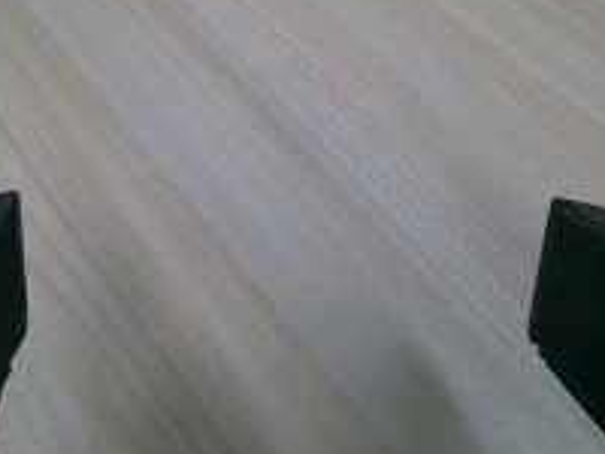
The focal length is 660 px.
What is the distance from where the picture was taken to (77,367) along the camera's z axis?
0.12 m

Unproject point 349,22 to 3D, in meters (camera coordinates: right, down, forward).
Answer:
(0.011, -0.050, 0.161)

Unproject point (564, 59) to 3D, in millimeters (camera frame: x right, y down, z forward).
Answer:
(61, -40, 162)

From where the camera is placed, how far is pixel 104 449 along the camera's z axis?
0.12 m

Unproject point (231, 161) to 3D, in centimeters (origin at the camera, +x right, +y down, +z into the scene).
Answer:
(-1.6, -1.4, 14.4)

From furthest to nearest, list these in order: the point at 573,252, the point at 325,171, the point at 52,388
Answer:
the point at 325,171 > the point at 52,388 > the point at 573,252

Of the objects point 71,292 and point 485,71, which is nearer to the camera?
point 71,292

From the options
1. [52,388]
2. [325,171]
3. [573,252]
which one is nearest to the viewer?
[573,252]

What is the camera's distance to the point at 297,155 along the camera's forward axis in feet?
0.48

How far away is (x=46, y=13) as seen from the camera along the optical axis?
155 millimetres

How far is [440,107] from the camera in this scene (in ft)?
0.51

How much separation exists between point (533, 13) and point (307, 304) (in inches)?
3.67

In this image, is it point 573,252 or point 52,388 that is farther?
point 52,388

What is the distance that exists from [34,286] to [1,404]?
0.02 m

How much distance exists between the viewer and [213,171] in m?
0.14

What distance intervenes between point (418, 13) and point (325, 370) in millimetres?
90

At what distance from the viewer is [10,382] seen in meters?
0.12

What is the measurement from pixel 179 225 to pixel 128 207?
12 millimetres

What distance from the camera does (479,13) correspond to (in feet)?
0.54

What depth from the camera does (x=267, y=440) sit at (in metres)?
0.12

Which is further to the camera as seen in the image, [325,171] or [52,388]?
[325,171]

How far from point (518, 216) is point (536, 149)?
0.057 ft

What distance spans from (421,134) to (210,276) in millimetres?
57
